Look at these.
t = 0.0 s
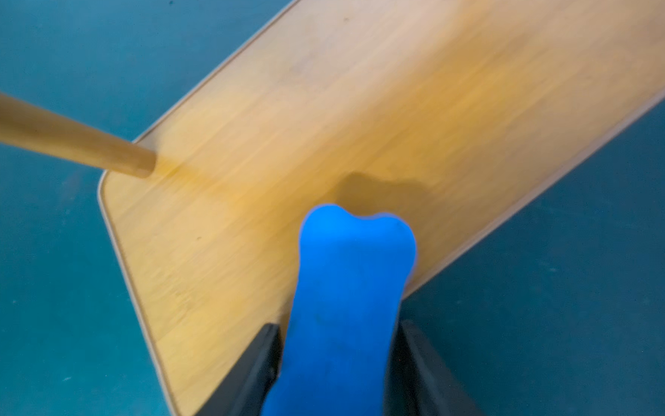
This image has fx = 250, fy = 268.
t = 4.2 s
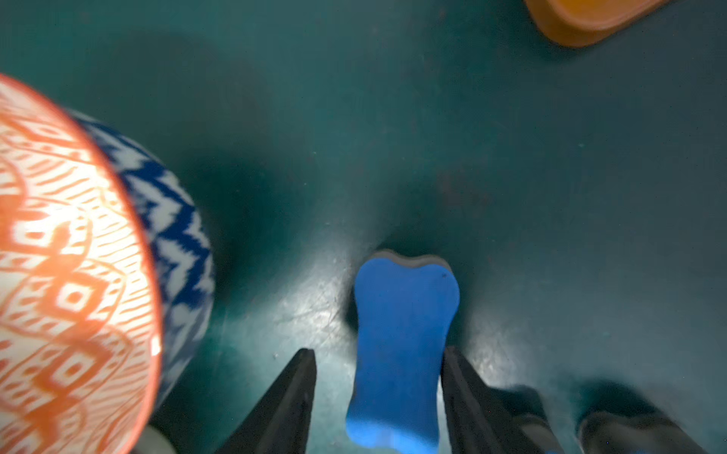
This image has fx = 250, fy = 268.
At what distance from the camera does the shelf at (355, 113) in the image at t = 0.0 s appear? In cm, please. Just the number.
11.7
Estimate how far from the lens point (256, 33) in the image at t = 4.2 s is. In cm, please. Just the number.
11.3
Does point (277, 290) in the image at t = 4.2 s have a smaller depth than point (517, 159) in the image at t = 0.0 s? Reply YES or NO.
NO.
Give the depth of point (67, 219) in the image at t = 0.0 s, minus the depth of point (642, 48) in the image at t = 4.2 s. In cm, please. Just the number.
5.6
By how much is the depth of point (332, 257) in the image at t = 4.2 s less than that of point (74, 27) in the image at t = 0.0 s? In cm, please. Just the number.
6.7
